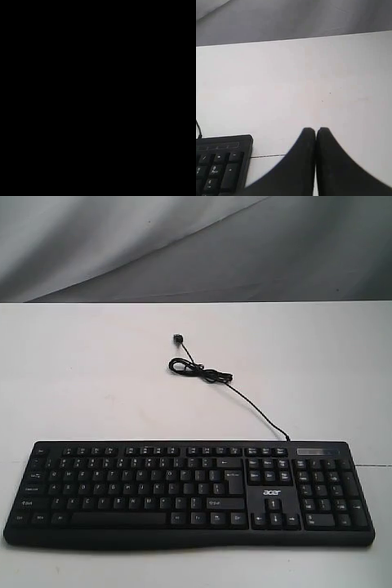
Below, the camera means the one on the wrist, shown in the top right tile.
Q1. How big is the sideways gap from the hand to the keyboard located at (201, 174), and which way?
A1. 13.4 centimetres left.

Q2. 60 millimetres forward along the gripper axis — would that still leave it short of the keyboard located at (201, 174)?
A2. Yes.

